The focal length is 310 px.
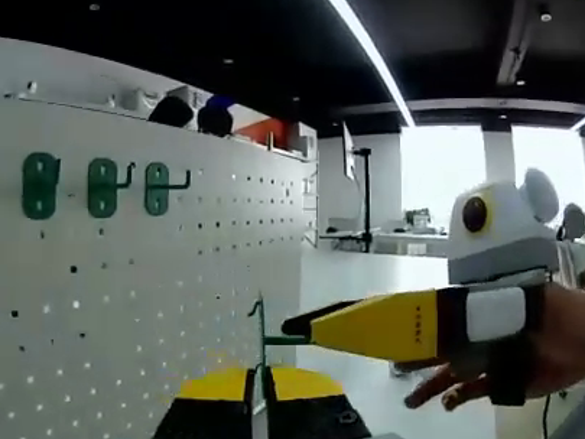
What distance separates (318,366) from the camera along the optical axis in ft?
1.78

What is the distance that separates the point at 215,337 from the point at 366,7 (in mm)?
3122

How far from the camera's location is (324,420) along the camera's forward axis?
0.07 meters

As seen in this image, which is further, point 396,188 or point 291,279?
point 396,188

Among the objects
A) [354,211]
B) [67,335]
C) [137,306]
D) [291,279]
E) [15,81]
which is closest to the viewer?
[67,335]

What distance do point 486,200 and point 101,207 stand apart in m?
0.26

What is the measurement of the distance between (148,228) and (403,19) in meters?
3.34

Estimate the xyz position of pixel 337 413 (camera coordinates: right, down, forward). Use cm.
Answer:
(1.3, 5.1, 6.9)

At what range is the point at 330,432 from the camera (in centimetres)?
6.1

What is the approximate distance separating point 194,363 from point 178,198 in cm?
16.9

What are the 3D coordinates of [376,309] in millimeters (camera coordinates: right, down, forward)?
(33, 35, 112)

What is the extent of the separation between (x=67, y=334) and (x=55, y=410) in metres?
0.07

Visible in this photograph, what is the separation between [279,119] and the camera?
472.8 cm

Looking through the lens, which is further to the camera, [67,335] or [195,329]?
[195,329]

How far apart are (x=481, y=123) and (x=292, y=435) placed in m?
6.32

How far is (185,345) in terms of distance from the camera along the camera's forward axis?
269 millimetres

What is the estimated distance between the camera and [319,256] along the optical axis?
184.4 centimetres

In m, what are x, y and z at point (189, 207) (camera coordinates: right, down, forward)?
(-0.095, -0.012, 0.272)

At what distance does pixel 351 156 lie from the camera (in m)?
2.23

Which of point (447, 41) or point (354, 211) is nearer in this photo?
point (447, 41)

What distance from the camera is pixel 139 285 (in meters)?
0.22

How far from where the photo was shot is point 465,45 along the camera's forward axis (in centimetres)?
281.4

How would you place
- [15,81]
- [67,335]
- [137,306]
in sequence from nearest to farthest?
[67,335] < [137,306] < [15,81]
